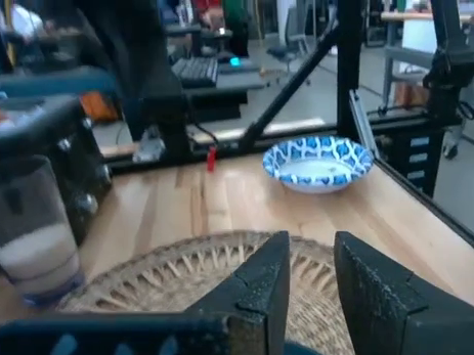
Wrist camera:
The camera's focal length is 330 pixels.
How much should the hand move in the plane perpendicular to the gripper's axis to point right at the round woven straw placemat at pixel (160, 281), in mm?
147 millimeters left; 169 millimeters down
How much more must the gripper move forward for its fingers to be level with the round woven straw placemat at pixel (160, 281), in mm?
212 millimeters
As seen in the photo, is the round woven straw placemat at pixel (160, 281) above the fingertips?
no
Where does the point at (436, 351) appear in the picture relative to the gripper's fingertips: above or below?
below
